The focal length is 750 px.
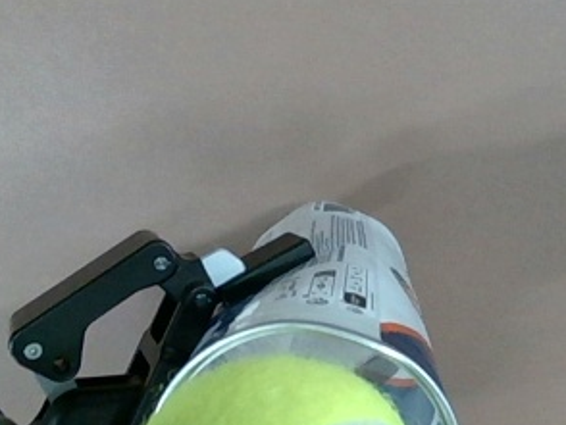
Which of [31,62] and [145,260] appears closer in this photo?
[145,260]

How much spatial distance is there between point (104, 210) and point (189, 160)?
0.195 feet

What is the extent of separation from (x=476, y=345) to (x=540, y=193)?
0.304 feet

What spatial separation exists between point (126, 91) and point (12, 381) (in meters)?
0.198

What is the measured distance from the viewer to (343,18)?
14.84 inches

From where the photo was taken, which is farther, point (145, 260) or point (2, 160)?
point (2, 160)

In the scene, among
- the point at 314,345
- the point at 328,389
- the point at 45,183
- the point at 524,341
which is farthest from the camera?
the point at 45,183

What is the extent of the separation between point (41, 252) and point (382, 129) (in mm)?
212

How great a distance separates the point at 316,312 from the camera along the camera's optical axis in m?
0.197

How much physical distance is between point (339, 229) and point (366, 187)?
9.8 cm

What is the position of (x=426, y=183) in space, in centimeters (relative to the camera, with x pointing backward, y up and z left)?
(-39.2, 1.5, -7.6)

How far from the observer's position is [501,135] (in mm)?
378

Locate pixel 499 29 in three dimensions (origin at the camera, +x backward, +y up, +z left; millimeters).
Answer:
(-364, 91, -108)

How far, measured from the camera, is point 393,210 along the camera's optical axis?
0.399 m

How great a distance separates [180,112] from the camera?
1.333ft

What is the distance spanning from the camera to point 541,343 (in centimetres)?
40.4

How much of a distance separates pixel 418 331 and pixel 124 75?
25.6 cm

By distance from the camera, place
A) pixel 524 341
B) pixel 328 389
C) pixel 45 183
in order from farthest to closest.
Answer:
pixel 45 183
pixel 524 341
pixel 328 389

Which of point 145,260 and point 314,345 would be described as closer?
point 314,345

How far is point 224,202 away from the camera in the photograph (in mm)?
416

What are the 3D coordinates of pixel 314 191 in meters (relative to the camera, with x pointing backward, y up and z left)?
(-0.404, 0.012, -0.018)

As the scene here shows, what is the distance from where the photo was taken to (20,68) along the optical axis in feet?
1.362

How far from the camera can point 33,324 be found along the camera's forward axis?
0.249 meters
